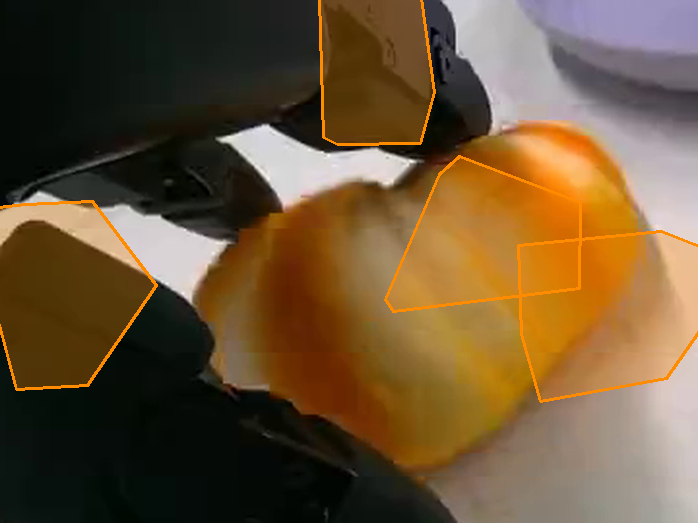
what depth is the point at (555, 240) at about 14.9 centimeters
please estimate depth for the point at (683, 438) about 14.2 centimeters
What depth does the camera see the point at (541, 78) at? about 25.4 centimeters
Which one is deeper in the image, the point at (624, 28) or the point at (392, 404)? the point at (624, 28)
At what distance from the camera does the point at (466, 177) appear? about 15.2 centimeters
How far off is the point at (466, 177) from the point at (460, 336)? about 3.2 centimeters
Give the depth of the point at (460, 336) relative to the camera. about 14.3 centimeters
